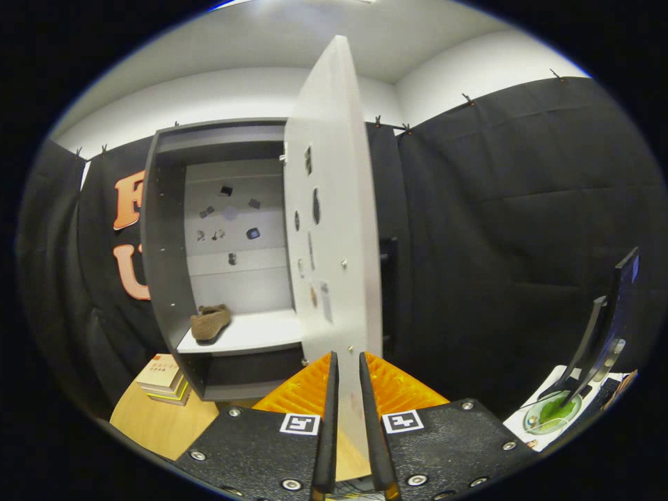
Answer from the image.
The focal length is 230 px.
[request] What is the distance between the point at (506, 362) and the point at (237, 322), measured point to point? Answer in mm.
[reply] Close to 999 mm.
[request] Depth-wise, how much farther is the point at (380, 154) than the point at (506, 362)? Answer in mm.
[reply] 319 mm behind.
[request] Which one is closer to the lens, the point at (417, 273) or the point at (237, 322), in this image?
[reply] The point at (237, 322) is closer.
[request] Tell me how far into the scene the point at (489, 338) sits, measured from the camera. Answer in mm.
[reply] The point at (489, 338) sits about 692 mm away.
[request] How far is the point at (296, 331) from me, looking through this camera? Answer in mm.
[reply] I'd say 524 mm.
